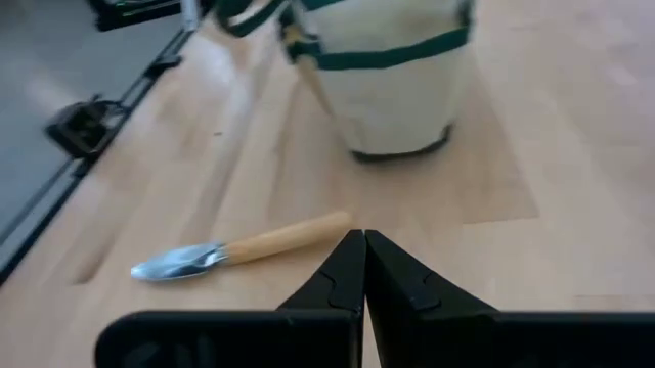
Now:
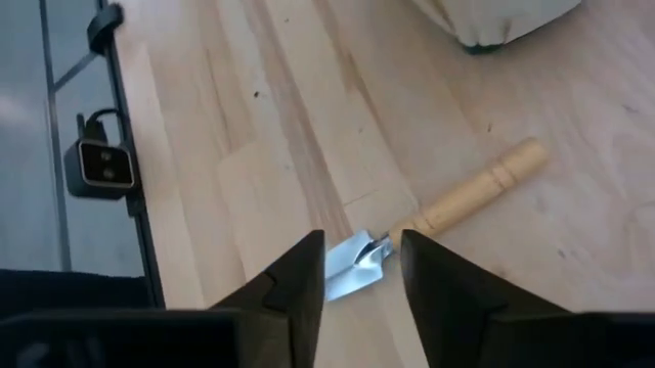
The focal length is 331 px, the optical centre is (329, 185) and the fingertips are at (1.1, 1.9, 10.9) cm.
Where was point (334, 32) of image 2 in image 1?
[289, 119]
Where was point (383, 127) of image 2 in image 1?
[277, 182]
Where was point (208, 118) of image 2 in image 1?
[179, 135]
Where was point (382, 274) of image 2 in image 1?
[204, 272]
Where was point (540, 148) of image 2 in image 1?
[347, 215]
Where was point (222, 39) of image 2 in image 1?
[225, 97]
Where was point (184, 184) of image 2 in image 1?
[126, 170]
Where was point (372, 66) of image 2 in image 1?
[296, 146]
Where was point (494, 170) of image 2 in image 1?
[312, 220]
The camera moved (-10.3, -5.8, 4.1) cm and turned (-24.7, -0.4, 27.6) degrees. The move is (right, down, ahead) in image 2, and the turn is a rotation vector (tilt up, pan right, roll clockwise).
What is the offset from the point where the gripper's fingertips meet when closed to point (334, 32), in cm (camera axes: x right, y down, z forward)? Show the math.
Same point in image 1: (289, 119)
Lens distortion: small
Without the rotation = (289, 119) rotated by (24.7, 0.4, -27.6) degrees = (215, -15)
Shift in x = 215 − 334 = -119 px
Pixels from centre = 215 − 329 = -114 px
Depth = (focal length × move right − pixels from centre × move ahead) / shift = (331 × (-10.3) − (-114) × 4.1) / (-119) = (-3409.3 − (-467.4)) / (-119) = -2941.9 / (-119) = 24.7 cm
Right of the camera = (x − centre x) × depth / focal length = (334 − 329) × 24.7 / 331 = 0.4 cm
Down from the camera = (y − centre y) × depth / focal length = (32 − 185) × 24.7 / 331 = -11.4 cm
Offset = (right, down, depth) − fingertips = (0.4, -11.4, 24.7) − (1.1, 1.9, 10.9) = (-0.7, -13.3, 13.8) cm
Between the fingers? no
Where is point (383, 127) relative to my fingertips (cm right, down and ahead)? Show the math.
Same point in image 1: (277, 182)
Lens distortion: small
Without the rotation = (277, 182) rotated by (24.7, 0.4, -27.6) degrees = (244, 63)
Shift in x = 244 − 383 = -139 px
Pixels from centre = 244 − 329 = -85 px
Depth = (focal length × move right − pixels from centre × move ahead) / shift = (331 × (-10.3) − (-85) × 4.1) / (-139) = (-3409.3 − (-348.5)) / (-139) = -3060.8 / (-139) = 22.0 cm
Right of the camera = (x − centre x) × depth / focal length = (383 − 329) × 22.0 / 331 = 3.6 cm
Down from the camera = (y − centre y) × depth / focal length = (127 − 185) × 22.0 / 331 = -3.9 cm
Offset = (right, down, depth) − fingertips = (3.6, -3.9, 22.0) − (1.1, 1.9, 10.9) = (2.5, -5.8, 11.1) cm
Between the fingers? no
